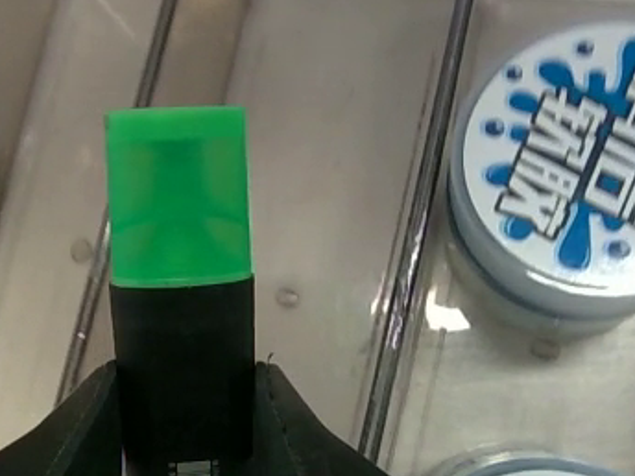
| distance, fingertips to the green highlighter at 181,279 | 2.9 cm |
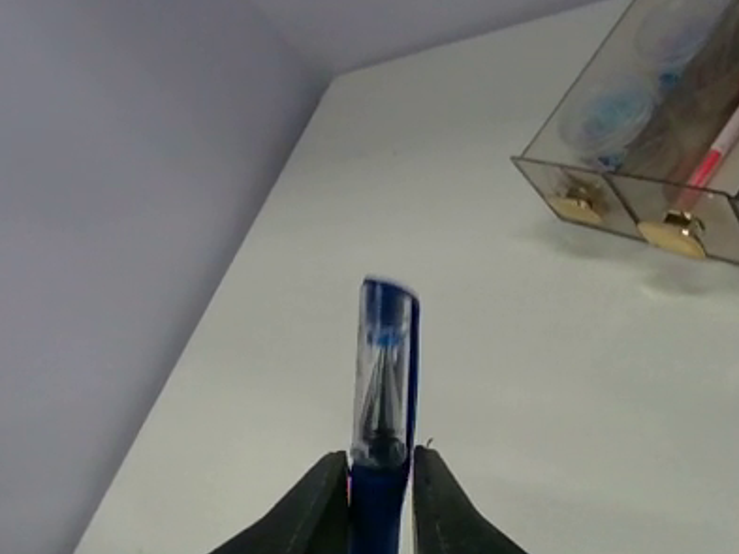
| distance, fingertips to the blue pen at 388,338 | 3.0 cm |
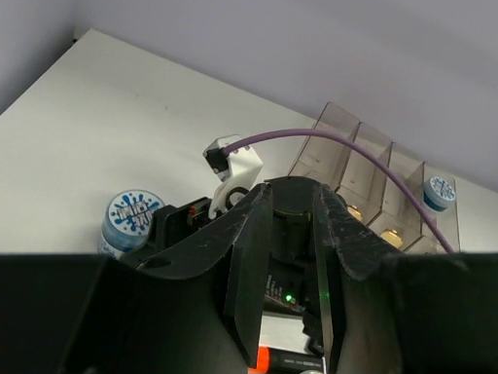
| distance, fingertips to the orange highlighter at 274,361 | 35.2 cm |
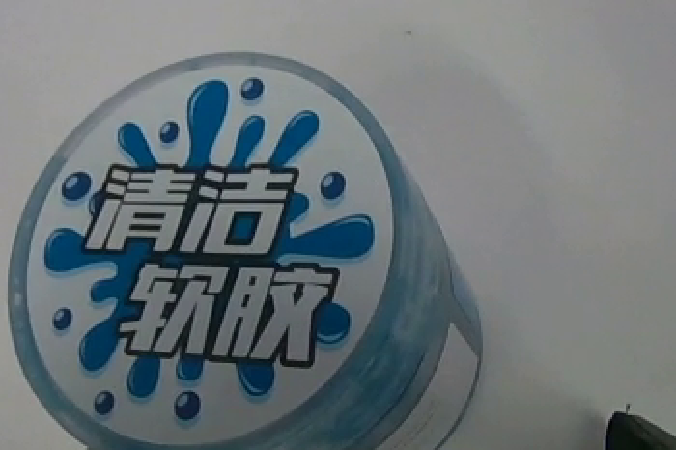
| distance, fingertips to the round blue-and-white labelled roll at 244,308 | 5.7 cm |
